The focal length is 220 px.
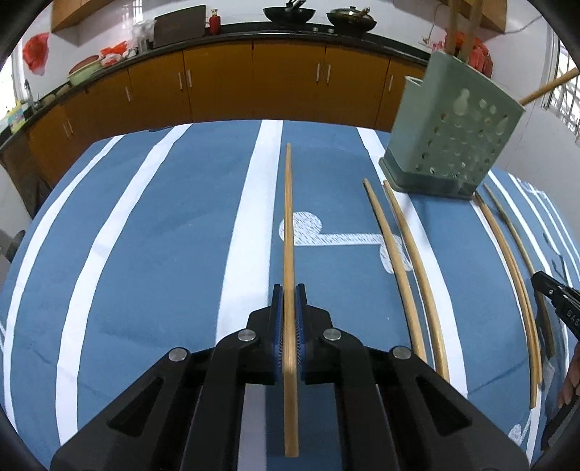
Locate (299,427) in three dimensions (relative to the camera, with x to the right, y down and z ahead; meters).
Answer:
(0.005, 0.100, 0.084)

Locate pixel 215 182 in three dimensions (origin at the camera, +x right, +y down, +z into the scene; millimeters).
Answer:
(-68, -49, 197)

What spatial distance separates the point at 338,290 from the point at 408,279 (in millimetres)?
55

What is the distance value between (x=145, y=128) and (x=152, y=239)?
1462 mm

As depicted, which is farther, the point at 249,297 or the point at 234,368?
the point at 249,297

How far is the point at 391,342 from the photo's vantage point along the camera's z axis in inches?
4.56

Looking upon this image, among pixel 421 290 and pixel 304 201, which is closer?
pixel 421 290

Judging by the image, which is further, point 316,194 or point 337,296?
point 316,194

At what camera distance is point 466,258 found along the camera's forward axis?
0.158 m

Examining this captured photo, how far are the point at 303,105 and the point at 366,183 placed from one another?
118.8 centimetres

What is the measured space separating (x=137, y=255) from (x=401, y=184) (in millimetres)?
246

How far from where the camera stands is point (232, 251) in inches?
5.97

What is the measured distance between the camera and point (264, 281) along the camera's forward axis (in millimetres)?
139

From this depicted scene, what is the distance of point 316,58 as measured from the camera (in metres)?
0.921

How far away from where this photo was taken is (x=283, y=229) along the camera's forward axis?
6.56 inches

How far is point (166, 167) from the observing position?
0.693 ft

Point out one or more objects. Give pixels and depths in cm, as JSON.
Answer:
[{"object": "wooden chopstick", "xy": [288, 217], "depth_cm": 16.6}, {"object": "green perforated utensil holder", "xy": [453, 130], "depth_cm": 14.4}]

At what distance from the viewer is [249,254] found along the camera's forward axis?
151 mm
